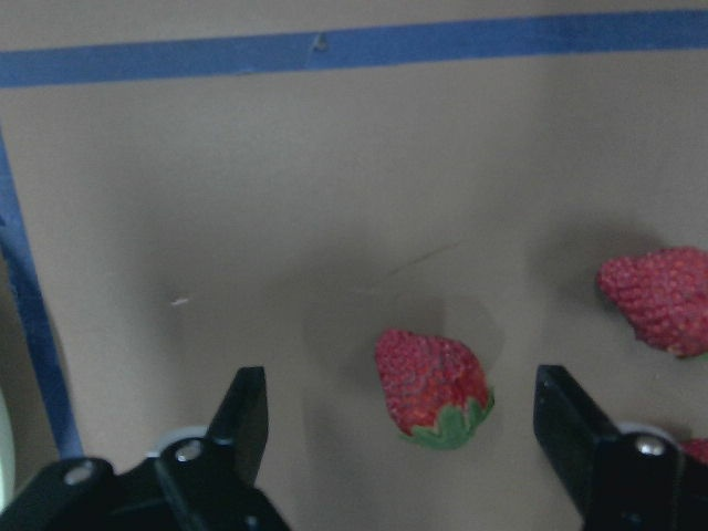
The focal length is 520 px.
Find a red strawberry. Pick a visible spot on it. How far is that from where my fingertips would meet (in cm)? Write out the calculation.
Where the fingertips would meet: pixel (400, 389), depth ~ 15.9 cm
Red strawberry: pixel (438, 397), depth ~ 14.4 cm
Ahead = object depth - fingertip depth = 14.4 - 15.9 = -1.5 cm
Right of the fingertips ~ 1.0 cm
Down from the fingertips ~ -0.1 cm
Distance = sqrt(ahead**2 + right**2 + down**2) = sqrt((-1.5)**2 + 1.0**2 + (-0.1)**2) = 1.8 cm
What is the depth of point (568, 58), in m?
0.139
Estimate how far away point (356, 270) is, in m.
0.161
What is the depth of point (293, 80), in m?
0.143
